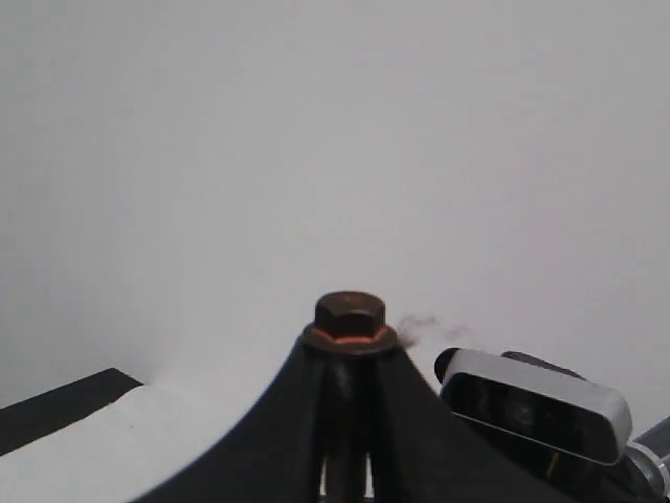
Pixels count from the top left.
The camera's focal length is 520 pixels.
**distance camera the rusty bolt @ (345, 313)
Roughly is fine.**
Looks like 11 centimeters.

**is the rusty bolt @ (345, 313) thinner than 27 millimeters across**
Yep

